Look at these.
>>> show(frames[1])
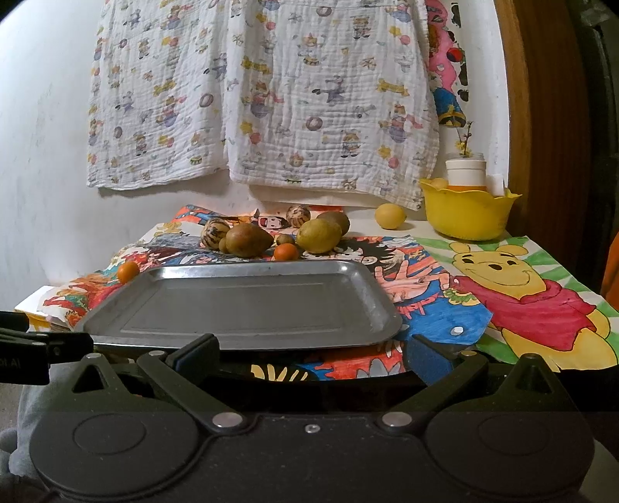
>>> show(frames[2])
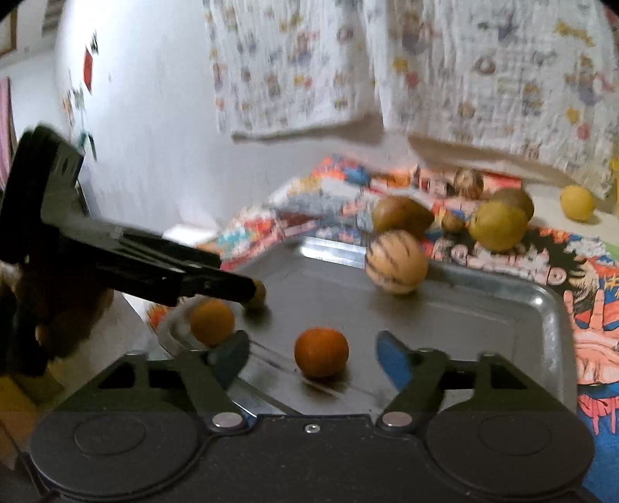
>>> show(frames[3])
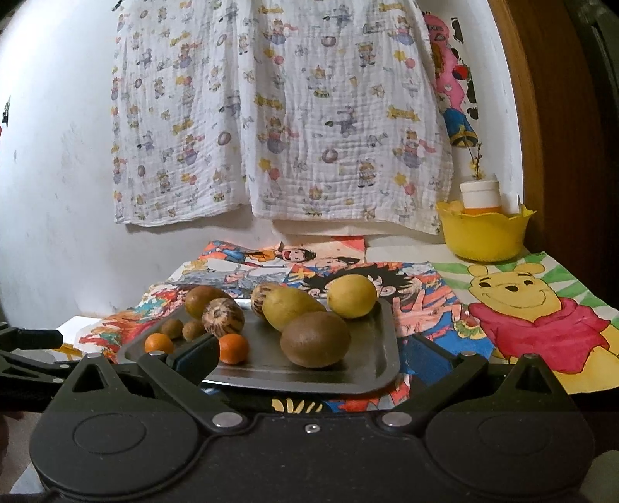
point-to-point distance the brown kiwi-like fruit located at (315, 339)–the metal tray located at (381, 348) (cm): 7
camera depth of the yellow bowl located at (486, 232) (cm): 44
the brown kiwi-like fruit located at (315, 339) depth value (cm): 24
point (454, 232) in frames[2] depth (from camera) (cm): 31
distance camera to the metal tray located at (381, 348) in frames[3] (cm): 27
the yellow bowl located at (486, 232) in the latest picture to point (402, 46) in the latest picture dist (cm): 45
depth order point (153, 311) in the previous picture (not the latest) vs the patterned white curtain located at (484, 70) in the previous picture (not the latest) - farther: patterned white curtain located at (484, 70) in the previous picture (not the latest)
